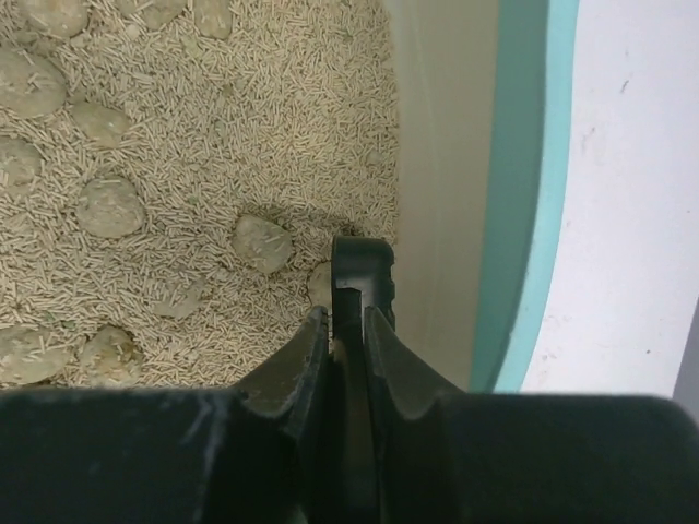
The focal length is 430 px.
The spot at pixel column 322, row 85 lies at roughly 256 millimetres from the camera.
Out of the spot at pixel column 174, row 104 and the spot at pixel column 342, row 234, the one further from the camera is the spot at pixel column 342, row 234.
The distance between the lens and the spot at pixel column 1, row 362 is 211 millimetres.
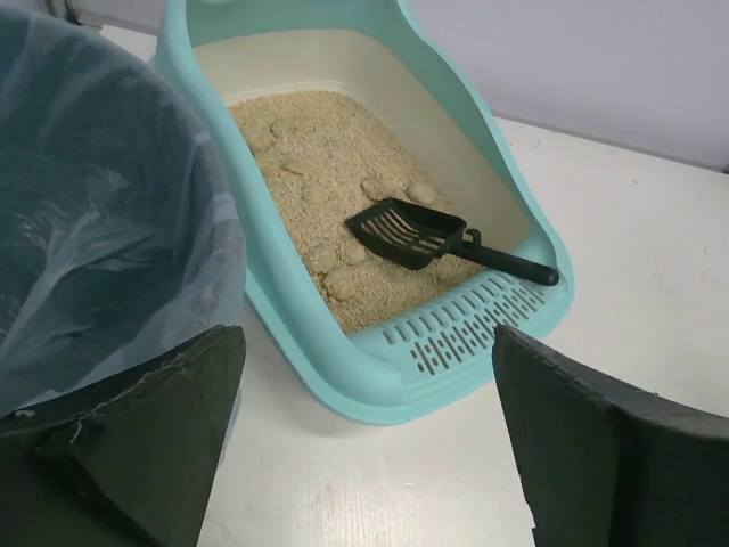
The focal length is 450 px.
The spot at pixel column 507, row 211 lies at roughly 494 millimetres from the camera.
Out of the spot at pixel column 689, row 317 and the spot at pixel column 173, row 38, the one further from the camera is the spot at pixel column 689, row 317.
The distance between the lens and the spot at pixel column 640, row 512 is 68 millimetres.
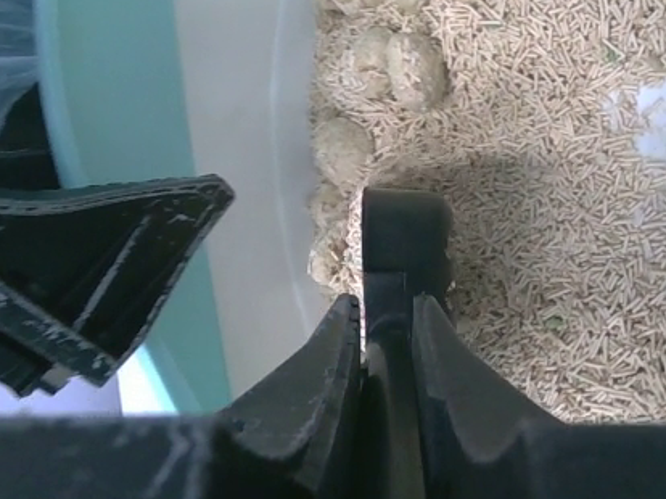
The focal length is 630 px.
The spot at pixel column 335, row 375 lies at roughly 96 millimetres from the camera.
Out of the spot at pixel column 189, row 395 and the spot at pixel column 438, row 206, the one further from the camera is the spot at pixel column 189, row 395.
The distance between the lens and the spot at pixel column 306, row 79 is 332 millimetres.
